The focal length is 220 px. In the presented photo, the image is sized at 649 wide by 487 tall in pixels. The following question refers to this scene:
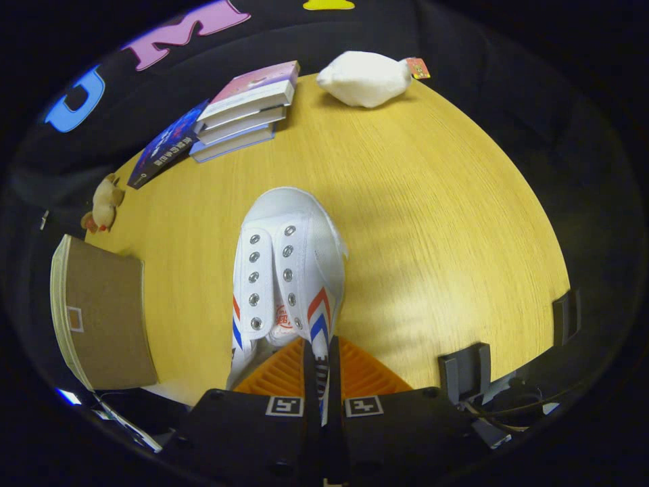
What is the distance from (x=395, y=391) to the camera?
71 mm

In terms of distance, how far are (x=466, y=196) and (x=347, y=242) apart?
0.540ft

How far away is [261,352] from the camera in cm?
12.6

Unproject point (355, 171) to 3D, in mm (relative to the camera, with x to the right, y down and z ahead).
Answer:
(40, -108, 273)

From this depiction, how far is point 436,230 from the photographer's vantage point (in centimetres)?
22.4

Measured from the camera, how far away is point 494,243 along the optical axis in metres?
0.20

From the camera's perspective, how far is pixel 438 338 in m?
0.18

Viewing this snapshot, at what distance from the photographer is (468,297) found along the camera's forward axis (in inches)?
7.52

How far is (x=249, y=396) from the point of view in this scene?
62 mm

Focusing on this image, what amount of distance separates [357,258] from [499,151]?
1.012 feet

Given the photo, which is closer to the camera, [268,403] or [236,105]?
[268,403]

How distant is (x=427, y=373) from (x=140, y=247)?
519 millimetres

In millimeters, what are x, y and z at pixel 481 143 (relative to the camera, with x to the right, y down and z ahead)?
(248, -187, 251)

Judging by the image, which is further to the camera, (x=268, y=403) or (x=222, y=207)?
(x=222, y=207)

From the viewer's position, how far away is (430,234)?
22.4 cm

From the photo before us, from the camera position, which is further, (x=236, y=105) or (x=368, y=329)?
(x=236, y=105)

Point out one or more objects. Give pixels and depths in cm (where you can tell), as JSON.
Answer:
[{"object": "white shoe", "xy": [286, 271], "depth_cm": 13.8}, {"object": "box", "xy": [103, 311]}, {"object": "table", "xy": [441, 222], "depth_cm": 22.6}]

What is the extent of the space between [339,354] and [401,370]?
0.12 meters
